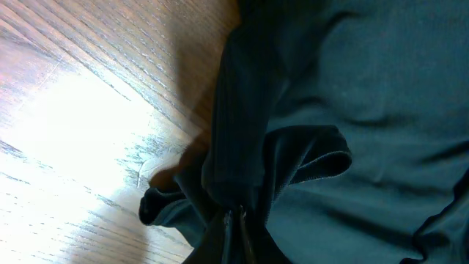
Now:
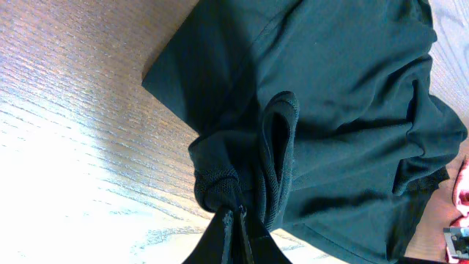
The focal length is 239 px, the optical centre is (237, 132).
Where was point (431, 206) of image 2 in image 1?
out of view
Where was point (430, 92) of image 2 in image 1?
out of view
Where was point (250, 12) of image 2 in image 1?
out of view
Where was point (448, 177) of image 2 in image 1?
out of view
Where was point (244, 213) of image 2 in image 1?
on the gripper
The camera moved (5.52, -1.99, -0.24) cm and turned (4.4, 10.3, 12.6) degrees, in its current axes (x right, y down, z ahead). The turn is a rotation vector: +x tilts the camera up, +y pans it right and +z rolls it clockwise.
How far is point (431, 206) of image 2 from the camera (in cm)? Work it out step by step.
Same point in image 1: out of view, so can't triangulate
Depth ≈ 49.1 cm
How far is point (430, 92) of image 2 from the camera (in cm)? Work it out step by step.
Same point in image 1: out of view, so can't triangulate
Depth ≈ 43.3 cm
